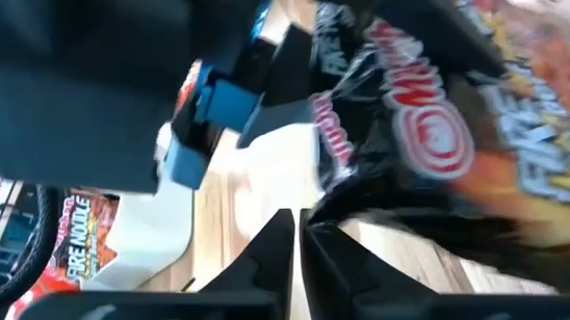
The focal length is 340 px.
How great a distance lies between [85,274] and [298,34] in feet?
1.365

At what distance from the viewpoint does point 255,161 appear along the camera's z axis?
0.308 metres

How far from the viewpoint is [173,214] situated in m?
0.328

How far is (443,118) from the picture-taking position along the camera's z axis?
97 millimetres

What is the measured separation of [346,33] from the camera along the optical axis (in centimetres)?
12.1

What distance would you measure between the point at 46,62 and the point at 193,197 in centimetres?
32.0

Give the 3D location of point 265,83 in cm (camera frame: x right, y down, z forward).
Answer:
(-0.7, -2.7, 12.0)

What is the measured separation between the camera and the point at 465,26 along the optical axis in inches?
4.08

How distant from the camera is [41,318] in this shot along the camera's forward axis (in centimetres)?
3.4

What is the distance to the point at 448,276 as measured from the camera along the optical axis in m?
0.157

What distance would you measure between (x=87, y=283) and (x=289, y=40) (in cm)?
28.6

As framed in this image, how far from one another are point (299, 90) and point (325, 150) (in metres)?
0.032

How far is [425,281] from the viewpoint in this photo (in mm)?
164

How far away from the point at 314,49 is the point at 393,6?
38 millimetres

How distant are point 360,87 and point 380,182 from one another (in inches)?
1.19

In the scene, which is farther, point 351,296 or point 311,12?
point 311,12

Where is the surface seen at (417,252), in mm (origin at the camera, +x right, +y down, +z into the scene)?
(67, 47, 172)

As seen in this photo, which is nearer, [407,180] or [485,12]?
[407,180]

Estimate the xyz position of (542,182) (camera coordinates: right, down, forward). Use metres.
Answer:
(0.070, 0.006, 0.095)

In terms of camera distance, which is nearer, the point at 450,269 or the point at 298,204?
the point at 450,269

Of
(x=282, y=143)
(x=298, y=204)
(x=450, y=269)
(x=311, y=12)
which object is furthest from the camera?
(x=311, y=12)

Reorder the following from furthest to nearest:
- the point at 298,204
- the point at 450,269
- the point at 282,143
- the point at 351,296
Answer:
the point at 282,143 → the point at 298,204 → the point at 450,269 → the point at 351,296

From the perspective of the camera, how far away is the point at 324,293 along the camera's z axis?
0.252 ft
